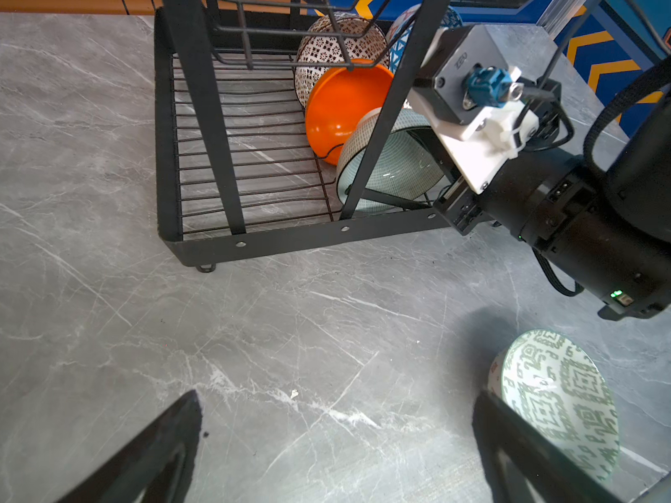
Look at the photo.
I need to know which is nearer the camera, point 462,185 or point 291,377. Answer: Going with point 462,185.
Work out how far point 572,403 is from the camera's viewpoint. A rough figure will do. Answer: Somewhere near 11 in.
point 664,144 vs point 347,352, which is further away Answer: Point 347,352.
